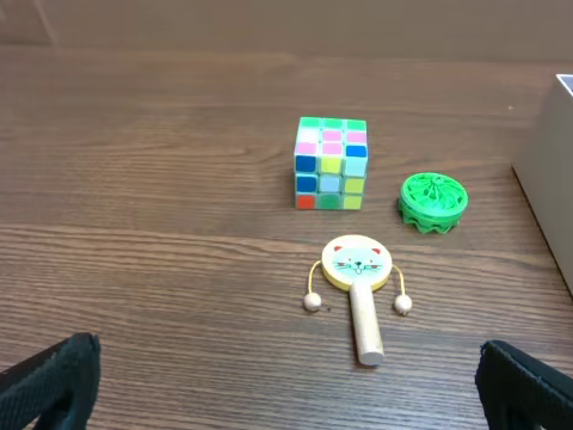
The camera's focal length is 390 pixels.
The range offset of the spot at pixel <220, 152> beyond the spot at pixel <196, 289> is 121 millimetres.
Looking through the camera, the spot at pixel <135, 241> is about 311 millimetres away.
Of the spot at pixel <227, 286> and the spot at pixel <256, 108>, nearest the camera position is the spot at pixel <227, 286>.
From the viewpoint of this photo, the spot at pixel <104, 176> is 372 millimetres away.
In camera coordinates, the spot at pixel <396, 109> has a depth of 453 millimetres.
